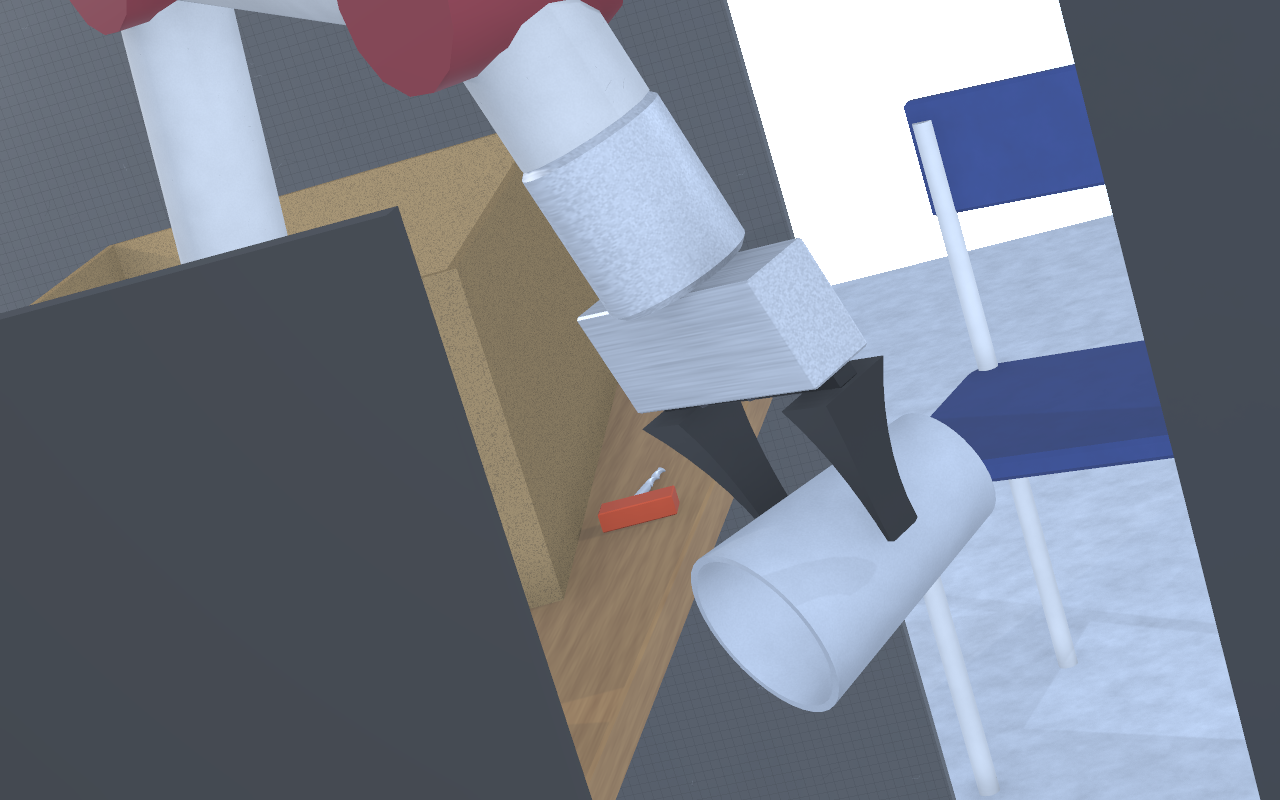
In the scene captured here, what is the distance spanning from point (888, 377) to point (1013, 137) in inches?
80.10

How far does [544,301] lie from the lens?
1.738m

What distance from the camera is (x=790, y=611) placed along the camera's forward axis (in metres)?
0.935

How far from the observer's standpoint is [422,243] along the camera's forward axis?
204.9 centimetres

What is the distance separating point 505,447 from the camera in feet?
4.829

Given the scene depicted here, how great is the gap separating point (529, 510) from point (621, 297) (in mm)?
626

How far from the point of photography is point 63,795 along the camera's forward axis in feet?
3.941

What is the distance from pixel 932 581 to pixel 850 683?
5.4cm

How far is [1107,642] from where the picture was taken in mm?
3493

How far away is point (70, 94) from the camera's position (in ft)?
7.219

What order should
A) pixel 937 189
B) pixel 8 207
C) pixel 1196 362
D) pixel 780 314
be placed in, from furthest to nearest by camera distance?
pixel 937 189 → pixel 1196 362 → pixel 8 207 → pixel 780 314

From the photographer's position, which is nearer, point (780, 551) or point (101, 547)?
point (780, 551)

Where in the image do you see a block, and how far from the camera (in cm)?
(638, 509), 159.9 cm

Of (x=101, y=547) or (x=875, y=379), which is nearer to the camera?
(x=875, y=379)

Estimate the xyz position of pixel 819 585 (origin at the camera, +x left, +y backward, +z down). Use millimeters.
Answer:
(-65, -869, 67)

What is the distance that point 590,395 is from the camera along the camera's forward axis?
6.016 ft

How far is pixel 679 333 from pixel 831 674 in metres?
0.144

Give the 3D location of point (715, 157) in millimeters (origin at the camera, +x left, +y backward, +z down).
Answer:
(-67, -2117, -214)
